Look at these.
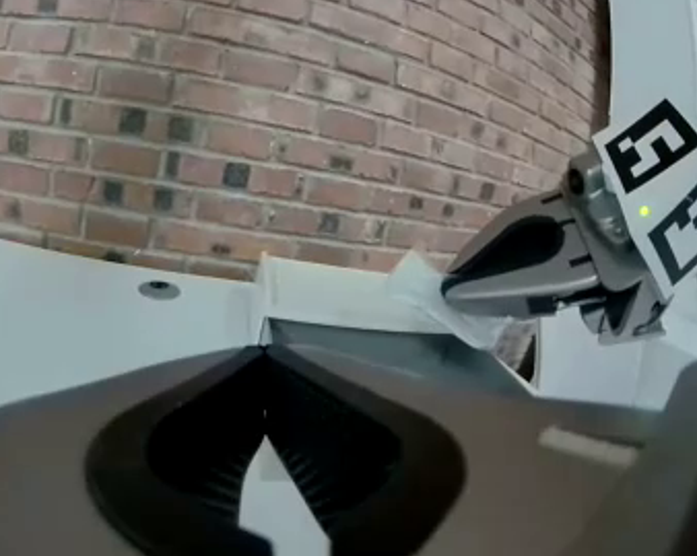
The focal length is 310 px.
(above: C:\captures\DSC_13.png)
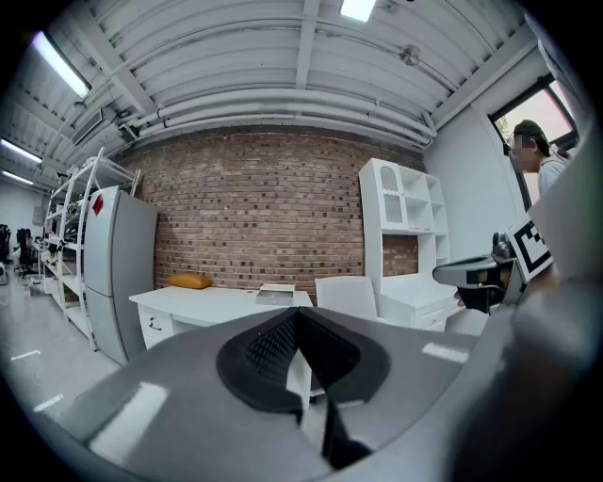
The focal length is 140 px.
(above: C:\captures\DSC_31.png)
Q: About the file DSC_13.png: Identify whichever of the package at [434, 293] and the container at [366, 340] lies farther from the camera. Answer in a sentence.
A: It would be the container.
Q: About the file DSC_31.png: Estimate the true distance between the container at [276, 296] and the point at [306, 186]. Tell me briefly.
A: About 1028 mm, straight-line.
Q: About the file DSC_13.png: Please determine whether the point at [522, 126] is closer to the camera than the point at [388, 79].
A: No
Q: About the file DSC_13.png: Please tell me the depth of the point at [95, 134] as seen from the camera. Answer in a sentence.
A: I'd estimate 329 mm.
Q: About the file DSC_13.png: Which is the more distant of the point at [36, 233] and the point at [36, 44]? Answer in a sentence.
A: The point at [36, 233] is farther.
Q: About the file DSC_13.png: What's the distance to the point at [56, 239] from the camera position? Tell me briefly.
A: Roughly 363 mm.
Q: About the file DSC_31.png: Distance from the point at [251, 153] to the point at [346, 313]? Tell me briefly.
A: Estimated: 1709 mm.
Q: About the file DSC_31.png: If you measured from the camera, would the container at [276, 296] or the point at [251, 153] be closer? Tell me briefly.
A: Looks like the container at [276, 296].
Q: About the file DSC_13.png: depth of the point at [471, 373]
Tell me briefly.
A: Estimated at 349 mm.
